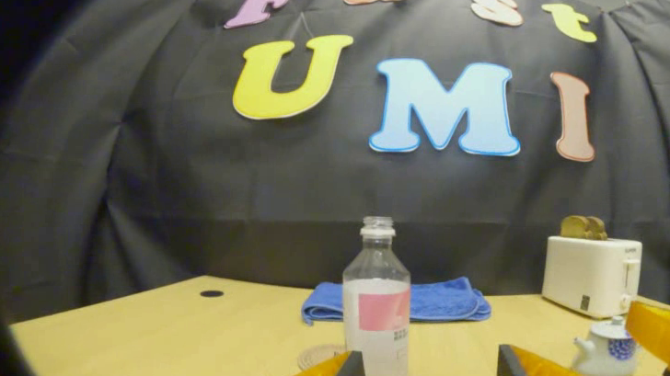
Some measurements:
(1) Can you tell me whether the spot at pixel (574, 244) or the spot at pixel (329, 62) is closer to the camera? Reply in plain English.
Solution: The spot at pixel (574, 244) is closer to the camera.
(2) closest to cam between the spot at pixel (351, 288) and the spot at pixel (420, 166)? Reply in plain English.
Solution: The spot at pixel (351, 288), it seems.
(3) How far off is the spot at pixel (453, 22) from whoever took this picture? Reply in plain English.
Solution: Close to 74.2 cm.
